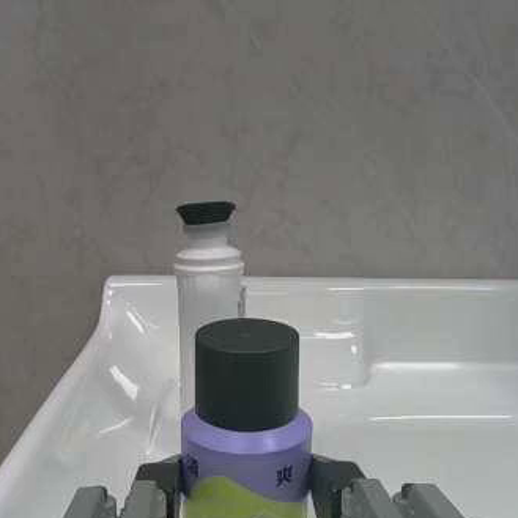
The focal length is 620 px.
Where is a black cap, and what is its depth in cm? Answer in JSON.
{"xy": [246, 356], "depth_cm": 18.3}
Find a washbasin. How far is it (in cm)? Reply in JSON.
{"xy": [430, 381], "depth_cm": 48.8}
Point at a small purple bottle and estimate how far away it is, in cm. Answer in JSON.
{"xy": [246, 435], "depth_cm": 18.8}
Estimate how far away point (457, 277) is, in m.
0.528
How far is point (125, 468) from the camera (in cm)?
34.4
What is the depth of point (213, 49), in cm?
47.7
